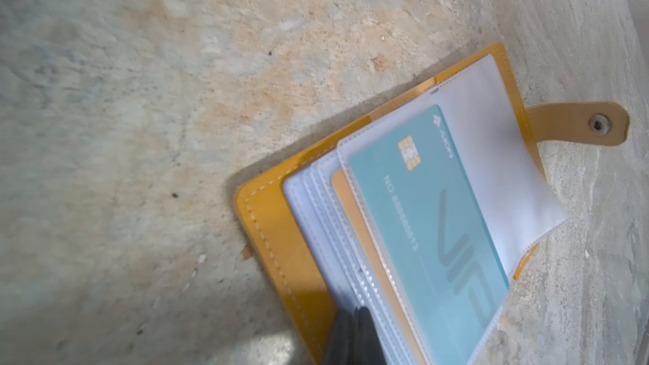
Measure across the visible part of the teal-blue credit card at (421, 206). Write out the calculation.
Physical size ≈ 8.7 cm
Edge pixels: (392, 131), (477, 345)
Size in the image = sqrt((477 - 392)^2 + (345 - 131)^2) = 230 px
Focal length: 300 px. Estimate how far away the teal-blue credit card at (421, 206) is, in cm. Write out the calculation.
Distance = focal length * physical size / size in the image = 300 * 8.7 / 230 = 11.3 cm
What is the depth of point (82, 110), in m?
0.07
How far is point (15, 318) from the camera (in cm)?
6.1
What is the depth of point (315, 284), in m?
0.09
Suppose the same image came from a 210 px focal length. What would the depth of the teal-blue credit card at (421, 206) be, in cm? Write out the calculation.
Distance = focal length * physical size / size in the image = 210 * 8.7 / 230 = 7.9 cm
